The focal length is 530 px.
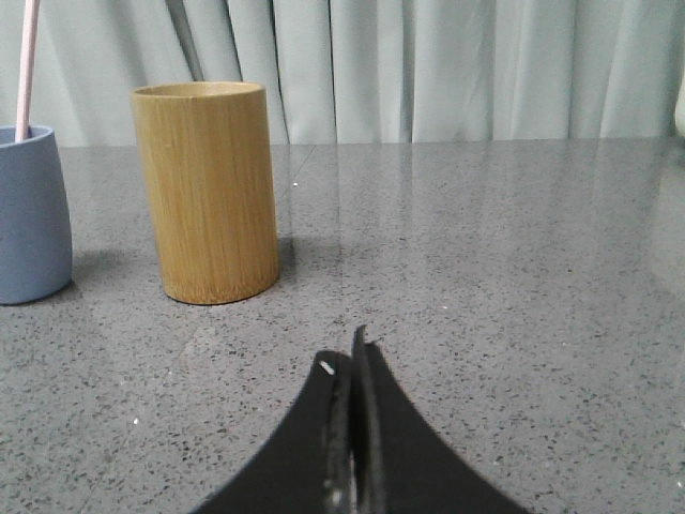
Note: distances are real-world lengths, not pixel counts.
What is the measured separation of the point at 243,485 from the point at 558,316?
0.928 ft

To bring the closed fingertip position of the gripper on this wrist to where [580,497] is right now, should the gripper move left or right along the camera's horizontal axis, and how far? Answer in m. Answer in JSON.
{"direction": "right", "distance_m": 0.086}

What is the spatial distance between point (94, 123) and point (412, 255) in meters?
0.611

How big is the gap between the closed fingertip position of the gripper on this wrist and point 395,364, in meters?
0.164

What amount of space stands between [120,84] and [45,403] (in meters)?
0.618

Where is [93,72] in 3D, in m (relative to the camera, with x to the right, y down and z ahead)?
(-0.352, -0.247, 0.764)

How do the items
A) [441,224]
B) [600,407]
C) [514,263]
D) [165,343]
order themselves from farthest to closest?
[441,224], [514,263], [165,343], [600,407]

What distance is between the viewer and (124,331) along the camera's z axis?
319 mm

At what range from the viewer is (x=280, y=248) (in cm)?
42.3

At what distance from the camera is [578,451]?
21.7cm

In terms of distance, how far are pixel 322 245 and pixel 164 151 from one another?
0.160 meters

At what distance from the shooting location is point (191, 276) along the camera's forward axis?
33.5cm

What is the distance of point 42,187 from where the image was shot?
336 millimetres

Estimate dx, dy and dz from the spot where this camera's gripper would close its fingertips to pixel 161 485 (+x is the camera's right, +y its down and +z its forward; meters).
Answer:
(-0.074, 0.064, 0.094)

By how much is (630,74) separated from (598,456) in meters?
0.627

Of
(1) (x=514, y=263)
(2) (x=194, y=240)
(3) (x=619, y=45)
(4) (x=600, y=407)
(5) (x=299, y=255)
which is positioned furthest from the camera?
(3) (x=619, y=45)

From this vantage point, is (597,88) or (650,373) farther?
(597,88)

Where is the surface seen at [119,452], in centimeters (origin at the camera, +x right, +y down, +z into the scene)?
(-9.4, 8.9, 22.9)

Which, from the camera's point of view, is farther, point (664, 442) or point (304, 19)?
point (304, 19)

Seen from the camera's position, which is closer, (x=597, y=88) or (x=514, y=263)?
(x=514, y=263)

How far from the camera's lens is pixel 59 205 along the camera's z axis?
0.353m

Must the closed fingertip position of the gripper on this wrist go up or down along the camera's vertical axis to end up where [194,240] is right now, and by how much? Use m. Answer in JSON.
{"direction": "up", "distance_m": 0.034}

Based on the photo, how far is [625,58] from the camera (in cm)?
68.1

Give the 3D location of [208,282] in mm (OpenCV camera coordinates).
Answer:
(-83, 24, 335)

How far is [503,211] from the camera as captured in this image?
1.572ft

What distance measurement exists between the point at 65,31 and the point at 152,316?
59.5 centimetres

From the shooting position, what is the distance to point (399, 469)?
70mm
